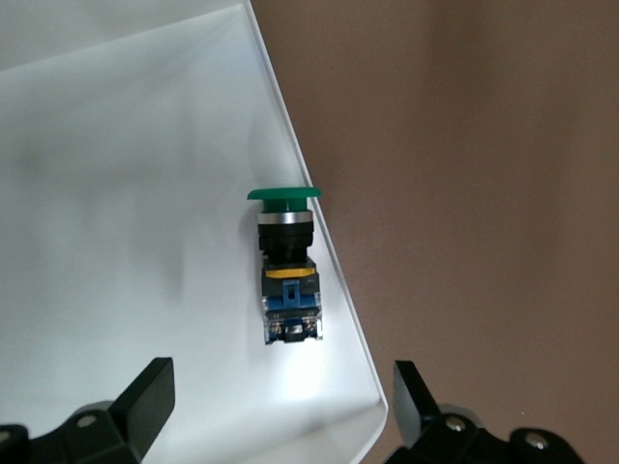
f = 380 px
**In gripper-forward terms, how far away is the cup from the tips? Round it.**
I don't see any cup in this image.

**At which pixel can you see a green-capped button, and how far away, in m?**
column 286, row 261, 0.19m

